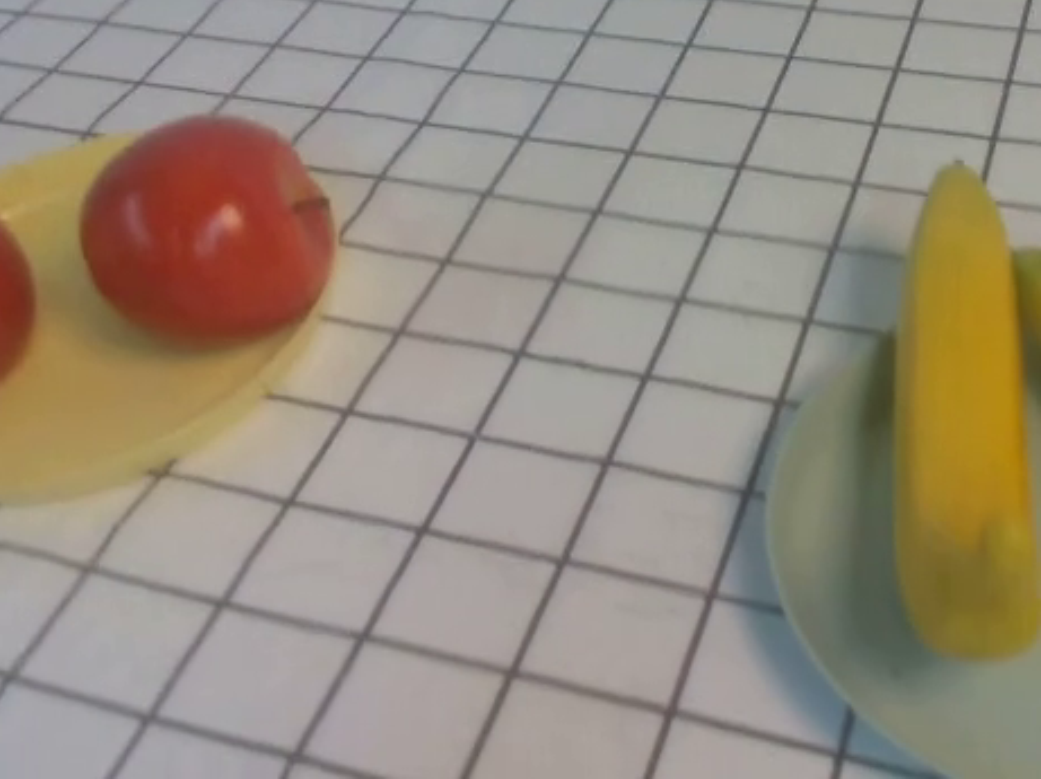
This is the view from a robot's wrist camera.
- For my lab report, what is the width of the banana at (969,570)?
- Side to side, the width of the banana at (969,570) is about 3.6 cm.
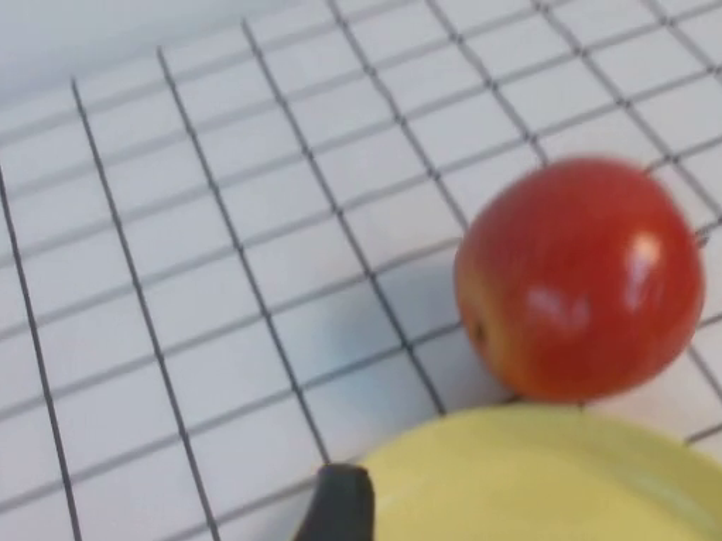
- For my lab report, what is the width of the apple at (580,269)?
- Side to side, the width of the apple at (580,269) is about 8.0 cm.
